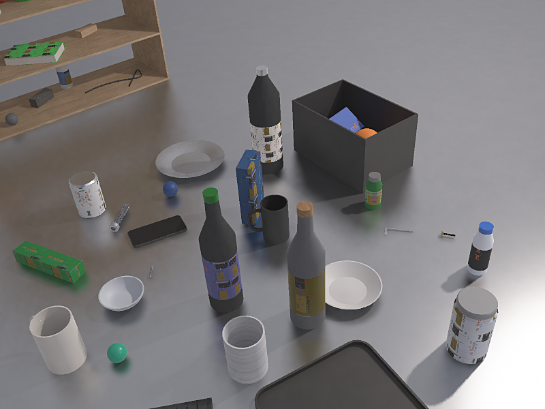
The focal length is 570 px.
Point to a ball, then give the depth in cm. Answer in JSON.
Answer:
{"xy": [116, 352], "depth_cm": 114.4}

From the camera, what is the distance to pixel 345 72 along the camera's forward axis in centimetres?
217.9

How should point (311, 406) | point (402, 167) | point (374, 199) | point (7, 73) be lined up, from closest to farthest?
1. point (311, 406)
2. point (374, 199)
3. point (402, 167)
4. point (7, 73)

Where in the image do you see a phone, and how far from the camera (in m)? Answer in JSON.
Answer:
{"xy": [157, 231], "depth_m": 1.479}

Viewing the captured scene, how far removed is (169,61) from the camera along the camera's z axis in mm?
2359

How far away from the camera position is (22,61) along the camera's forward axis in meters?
1.929

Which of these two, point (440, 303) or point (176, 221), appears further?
point (176, 221)

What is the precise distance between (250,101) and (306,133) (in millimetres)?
216

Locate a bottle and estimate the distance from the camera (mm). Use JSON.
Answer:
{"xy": [220, 257], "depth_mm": 1158}

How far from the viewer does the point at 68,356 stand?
1.130m

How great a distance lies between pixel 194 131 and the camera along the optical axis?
6.196 feet

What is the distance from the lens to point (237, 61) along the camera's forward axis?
2.320 m

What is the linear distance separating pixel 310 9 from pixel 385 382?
6.844 ft

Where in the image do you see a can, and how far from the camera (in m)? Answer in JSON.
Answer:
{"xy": [87, 194], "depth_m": 1.502}

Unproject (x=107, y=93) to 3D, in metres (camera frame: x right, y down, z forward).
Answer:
(-0.617, -0.416, 2.139)

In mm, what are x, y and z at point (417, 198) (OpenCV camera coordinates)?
(391, -17, 1542)

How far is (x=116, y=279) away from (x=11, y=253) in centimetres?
33.7

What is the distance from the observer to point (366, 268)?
4.302 ft

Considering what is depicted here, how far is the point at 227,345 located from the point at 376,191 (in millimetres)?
621

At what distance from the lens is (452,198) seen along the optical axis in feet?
5.023

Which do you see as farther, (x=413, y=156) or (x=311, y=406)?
(x=413, y=156)
